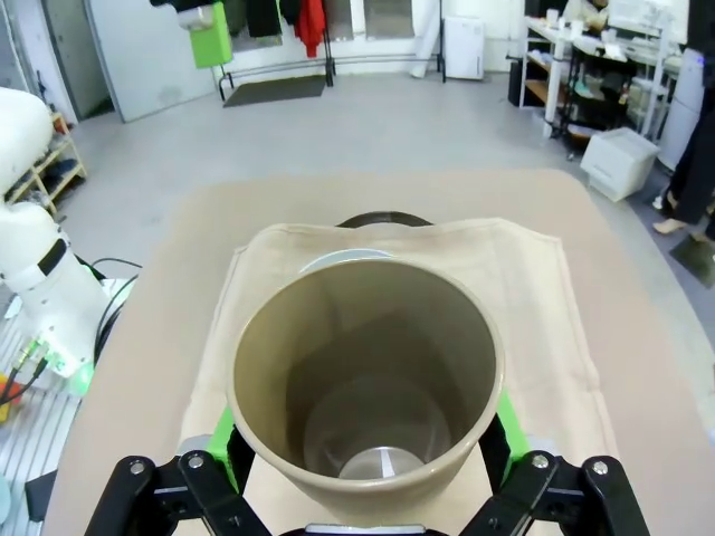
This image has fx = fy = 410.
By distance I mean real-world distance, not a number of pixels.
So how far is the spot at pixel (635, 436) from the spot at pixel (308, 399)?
281 millimetres
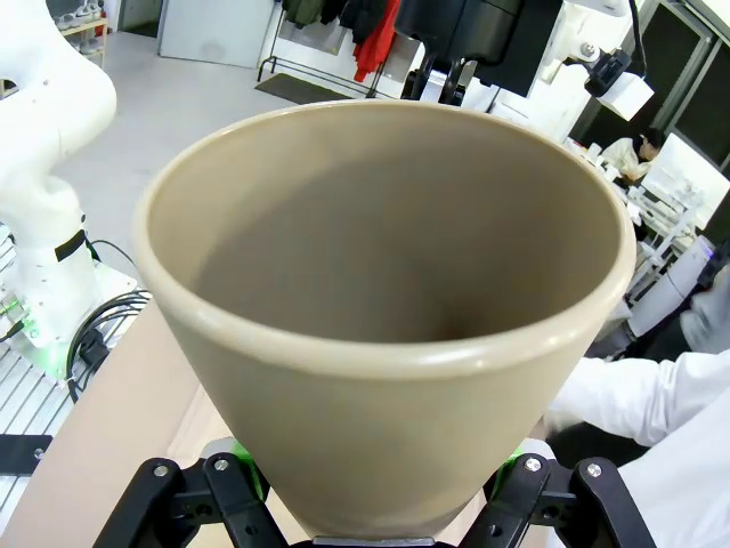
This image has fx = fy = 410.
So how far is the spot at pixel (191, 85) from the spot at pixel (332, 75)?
1291 millimetres
